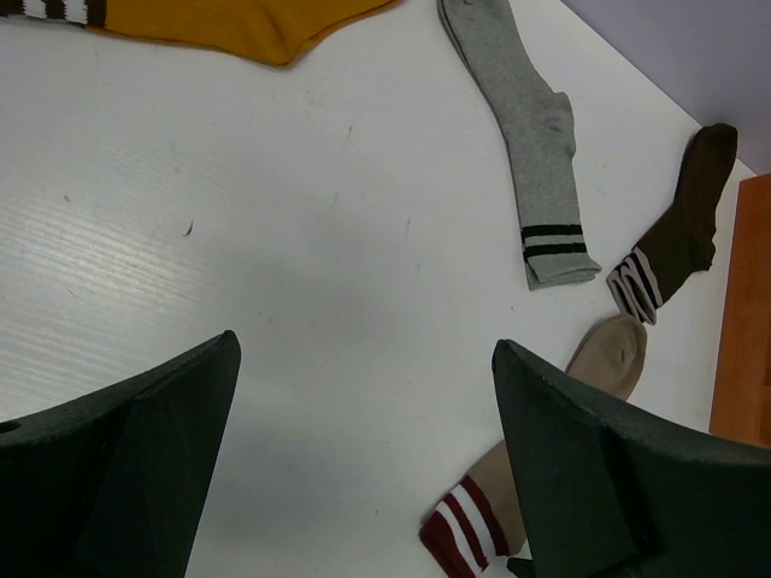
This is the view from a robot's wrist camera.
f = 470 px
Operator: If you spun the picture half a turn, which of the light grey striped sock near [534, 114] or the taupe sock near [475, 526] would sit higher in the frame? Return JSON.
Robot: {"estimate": "the taupe sock"}
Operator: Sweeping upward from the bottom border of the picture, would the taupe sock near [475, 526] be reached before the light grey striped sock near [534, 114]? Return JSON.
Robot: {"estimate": "yes"}
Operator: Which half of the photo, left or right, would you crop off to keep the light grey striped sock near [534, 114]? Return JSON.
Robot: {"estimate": "left"}
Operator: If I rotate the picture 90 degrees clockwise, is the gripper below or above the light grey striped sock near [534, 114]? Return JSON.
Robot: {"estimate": "above"}
